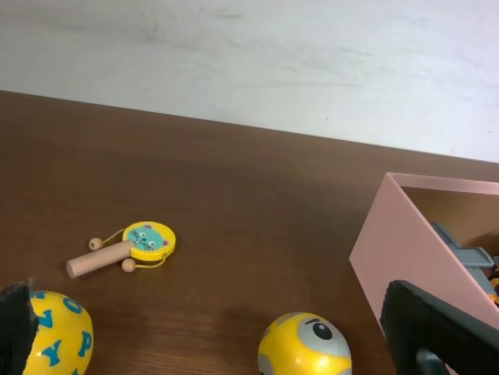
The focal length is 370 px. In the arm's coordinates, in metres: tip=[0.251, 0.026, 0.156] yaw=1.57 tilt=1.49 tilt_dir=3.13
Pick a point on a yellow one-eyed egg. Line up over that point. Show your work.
Yellow one-eyed egg: at (303, 347)
Where the gripper would land: below the picture
Error right in the picture ~ 0.069 m
Error up in the picture ~ 0.069 m
Picture right, in the arm's axes = (cos(yaw), sin(yaw)) = (cos(1.57), sin(1.57)) = (0.001, 1.000)
Picture up, in the arm's axes = (-sin(yaw), cos(yaw)) = (-1.000, 0.001)
Move = error right * picture right + error up * picture up = 0.069 * (0.001, 1.000) + 0.069 * (-1.000, 0.001) = (-0.069, 0.069) m
Target = tip + move = (0.251, 0.026) + (-0.069, 0.069) = (0.182, 0.095) m
Length of the move = sqrt((-0.069)**2 + 0.069**2) = 0.098 m
Lined up before the move (within 0.02 m)? 0.098 >= 0.02, so no
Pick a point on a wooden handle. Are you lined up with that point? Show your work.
Wooden handle: at (92, 261)
Where the gripper would land: below the picture
Error right in the picture ~ -0.082 m
Error up in the picture ~ 0.159 m
Picture right, in the arm's axes = (cos(yaw), sin(yaw)) = (cos(1.57), sin(1.57)) = (0.001, 1.000)
Picture up, in the arm's axes = (-sin(yaw), cos(yaw)) = (-1.000, 0.001)
Move = error right * picture right + error up * picture up = -0.082 * (0.001, 1.000) + 0.159 * (-1.000, 0.001) = (-0.159, -0.082) m
Target = tip + move = (0.251, 0.026) + (-0.159, -0.082) = (0.092, -0.056) m
Length of the move = sqrt((-0.159)**2 + (-0.082)**2) = 0.179 m
Lined up (within 0.02 m)? 0.179 >= 0.02, so no
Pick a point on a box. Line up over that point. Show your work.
Box: at (486, 210)
Where the gripper would land: below the picture
Error right in the picture ~ 0.263 m
Error up in the picture ~ 0.205 m
Picture right, in the arm's axes = (cos(yaw), sin(yaw)) = (cos(1.57), sin(1.57)) = (0.001, 1.000)
Picture up, in the arm's axes = (-sin(yaw), cos(yaw)) = (-1.000, 0.001)
Move = error right * picture right + error up * picture up = 0.263 * (0.001, 1.000) + 0.205 * (-1.000, 0.001) = (-0.205, 0.263) m
Target = tip + move = (0.251, 0.026) + (-0.205, 0.263) = (0.046, 0.289) m
Length of the move = sqrt((-0.205)**2 + 0.263**2) = 0.333 m
Lined up before the move (within 0.02 m)? 0.333 >= 0.02, so no
